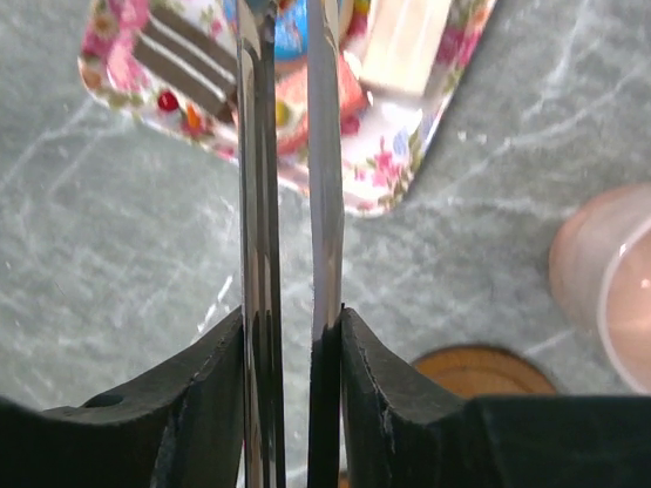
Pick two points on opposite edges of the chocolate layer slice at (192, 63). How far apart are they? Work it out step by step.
Real size ≈ 3.4 cm
Endpoints: (174, 89), (211, 39)
Apparent size = √((211 - 174)² + (89 - 39)²) = 62 px
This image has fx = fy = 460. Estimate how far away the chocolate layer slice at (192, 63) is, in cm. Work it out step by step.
Distance from the camera = focal length × real size / apparent size = 460 × 3.4 / 62 = 25.2 cm
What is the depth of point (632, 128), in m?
0.233
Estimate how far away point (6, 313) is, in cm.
34.7
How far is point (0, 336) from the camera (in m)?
0.352
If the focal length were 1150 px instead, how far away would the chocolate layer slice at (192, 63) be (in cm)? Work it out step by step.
Distance from the camera = focal length × real size / apparent size = 1150 × 3.4 / 62 = 63.1 cm
